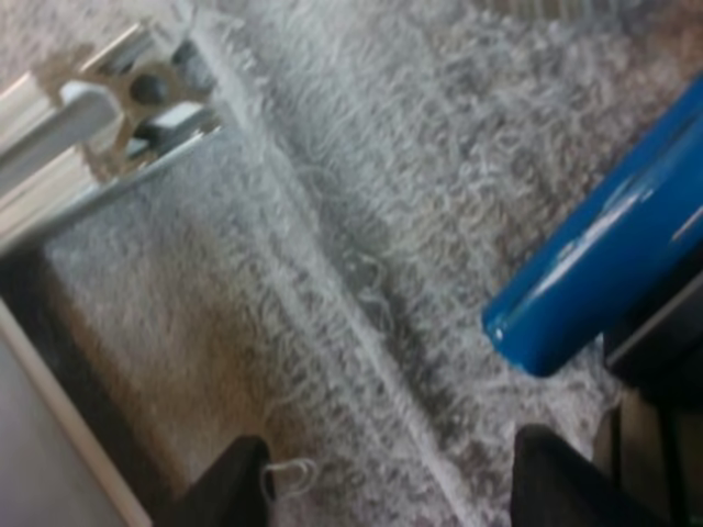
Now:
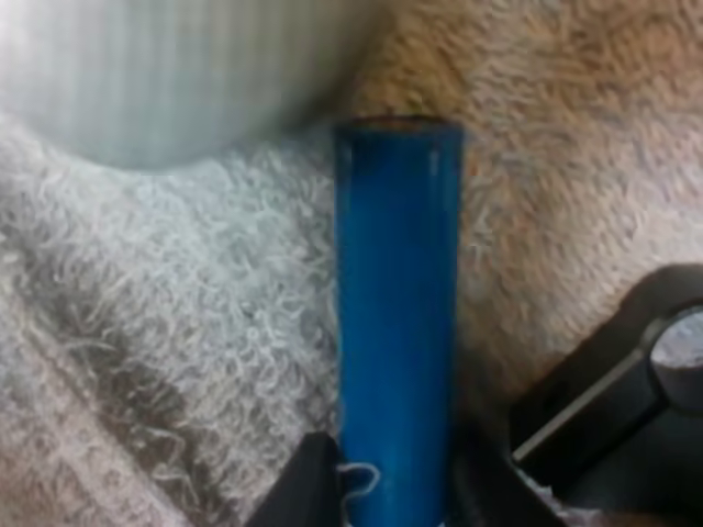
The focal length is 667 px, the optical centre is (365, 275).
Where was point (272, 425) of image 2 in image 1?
[470, 260]
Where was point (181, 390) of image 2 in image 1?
[389, 222]
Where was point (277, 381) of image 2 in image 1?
[481, 218]
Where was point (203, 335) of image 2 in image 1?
[417, 170]
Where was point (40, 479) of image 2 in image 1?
[247, 300]
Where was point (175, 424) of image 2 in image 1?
[378, 254]
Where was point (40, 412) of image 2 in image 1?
[257, 237]
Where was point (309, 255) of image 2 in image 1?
[532, 92]
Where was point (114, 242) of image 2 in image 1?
[348, 76]
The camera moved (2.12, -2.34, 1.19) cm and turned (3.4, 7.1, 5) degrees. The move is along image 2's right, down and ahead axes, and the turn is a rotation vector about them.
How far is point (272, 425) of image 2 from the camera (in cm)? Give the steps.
Match in image 1: (470, 260)
Lens distortion: small
With the camera's turn undone = (470, 260) rotated by (-3.4, -7.1, -5) degrees = (387, 294)
Shift in y = 294 - 425 = -131 px
Pixels from centre = 294 - 275 = 19 px
Depth = (focal length * move down - pixels from centre * move ahead) / shift = (667 * (-2.34) - 19 * 1.19) / (-131) = (-1560.78 - 22.61) / (-131) = -1583.39 / (-131) = 12.1 cm
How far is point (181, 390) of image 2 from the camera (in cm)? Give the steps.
Match in image 1: (389, 222)
Lens distortion: small
With the camera's turn undone = (389, 222) rotated by (-3.4, -7.1, -5) degrees = (303, 263)
Shift in y = 263 - 390 = -127 px
Pixels from centre = 263 - 275 = -12 px
Depth = (focal length * move down - pixels from centre * move ahead) / shift = (667 * (-2.34) - (-12) * 1.19) / (-127) = (-1560.78 - (-14.28)) / (-127) = -1546.5 / (-127) = 12.2 cm
